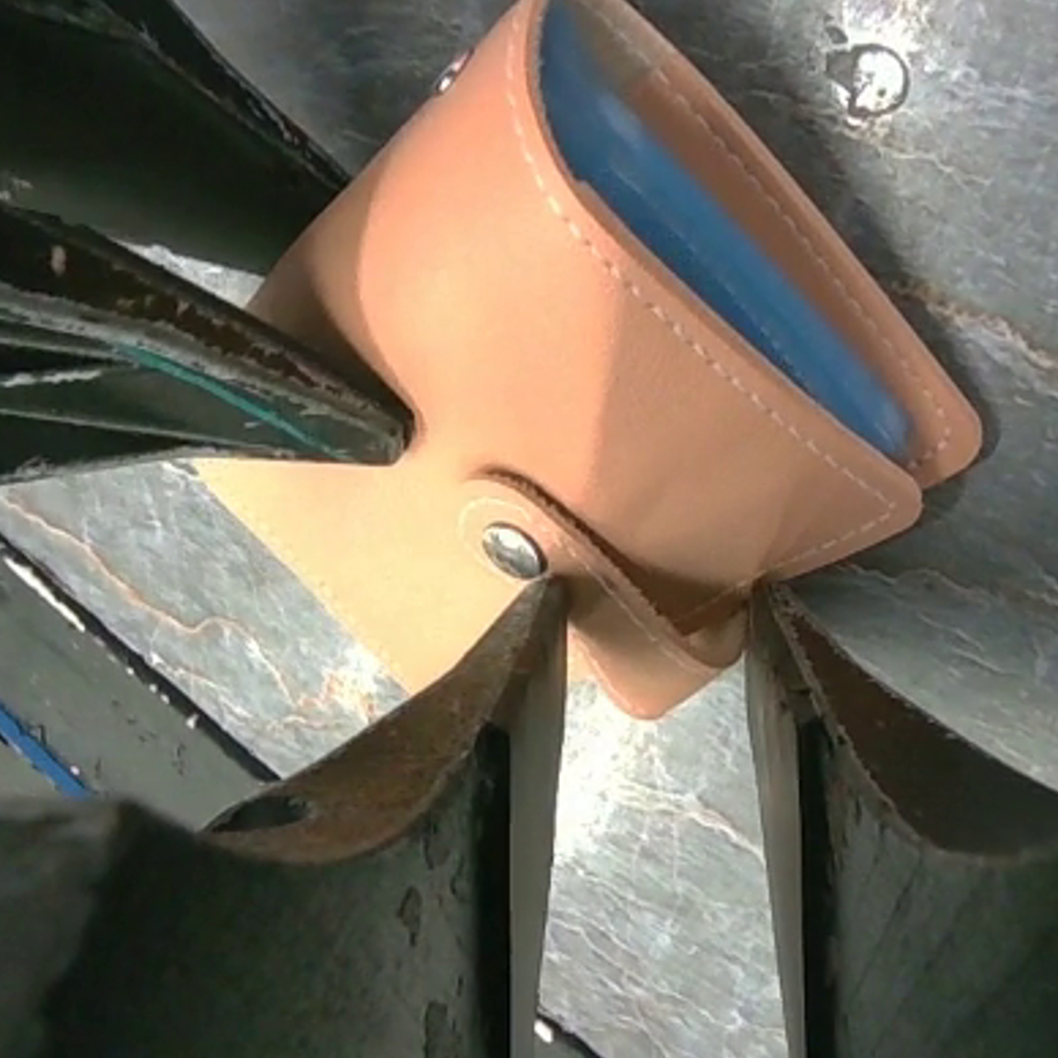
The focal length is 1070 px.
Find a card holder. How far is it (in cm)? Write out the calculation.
Pixel: (609, 440)
Edges: (356, 182), (755, 582)
Apparent size = sqrt((755 - 356)^2 + (582 - 182)^2) = 565 px
Actual size: about 7.0 cm
Depth = focal length * actual size / apparent size = 1070 * 7.0 / 565 = 13.3 cm
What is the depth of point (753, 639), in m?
0.135
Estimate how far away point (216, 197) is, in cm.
14.2
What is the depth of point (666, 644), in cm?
14.4
